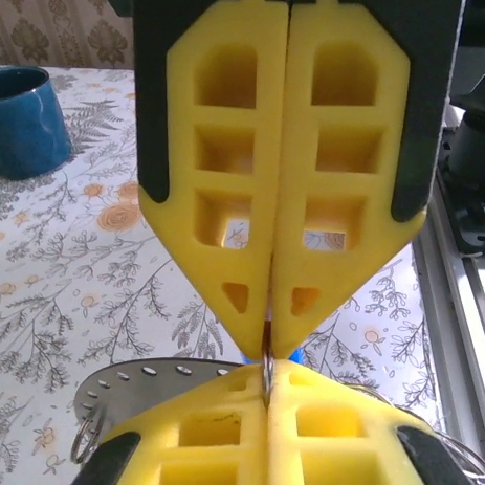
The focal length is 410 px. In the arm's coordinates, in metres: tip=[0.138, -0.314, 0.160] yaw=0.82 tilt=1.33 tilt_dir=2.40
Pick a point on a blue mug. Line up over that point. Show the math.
Blue mug: pixel (8, 108)
Spot straight below the gripper: (268, 383)
Offset right in the image: about -0.228 m
Offset up in the image: about 0.299 m
Image right, in the arm's axes = (cos(yaw), sin(yaw)) = (cos(0.82), sin(0.82)) = (0.682, 0.731)
Image up, in the arm's axes = (-sin(yaw), cos(yaw)) = (-0.731, 0.682)
Move = offset right * image right + offset up * image up = -0.228 * (0.682, 0.731) + 0.299 * (-0.731, 0.682) = (-0.374, 0.037) m
New position = tip + move = (0.138, -0.314) + (-0.374, 0.037) = (-0.236, -0.277) m
Distance to move = sqrt((-0.374)^2 + 0.037^2) = 0.376 m
Lined up already (within 0.02 m)? 0.376 >= 0.02, so no
